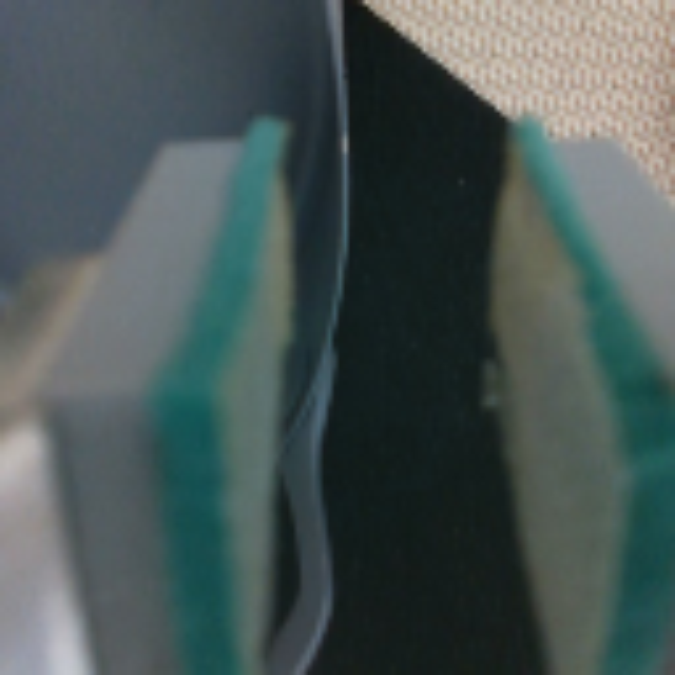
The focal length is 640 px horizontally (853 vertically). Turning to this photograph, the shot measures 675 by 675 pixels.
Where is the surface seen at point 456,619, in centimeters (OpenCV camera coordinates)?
(3.5, 6.1, 19.1)

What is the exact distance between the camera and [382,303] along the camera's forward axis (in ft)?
0.53

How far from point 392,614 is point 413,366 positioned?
0.06 metres

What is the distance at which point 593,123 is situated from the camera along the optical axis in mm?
147

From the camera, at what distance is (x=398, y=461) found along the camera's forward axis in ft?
0.57

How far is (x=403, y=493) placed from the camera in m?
0.18

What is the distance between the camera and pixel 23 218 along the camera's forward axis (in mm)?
144

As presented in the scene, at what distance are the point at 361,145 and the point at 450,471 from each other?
0.235 ft

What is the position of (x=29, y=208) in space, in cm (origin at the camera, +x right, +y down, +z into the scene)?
(-6.8, -2.2, 14.3)

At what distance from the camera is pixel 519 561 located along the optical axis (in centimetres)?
18.5

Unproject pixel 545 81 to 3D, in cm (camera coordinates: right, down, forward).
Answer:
(4.6, -4.4, 14.4)

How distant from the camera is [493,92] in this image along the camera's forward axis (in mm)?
144

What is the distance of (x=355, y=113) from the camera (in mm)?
144

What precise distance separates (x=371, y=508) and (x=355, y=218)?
6.2 cm

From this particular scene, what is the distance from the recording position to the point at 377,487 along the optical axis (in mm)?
175

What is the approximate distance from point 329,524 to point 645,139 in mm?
107

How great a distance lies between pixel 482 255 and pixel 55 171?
3.90 inches
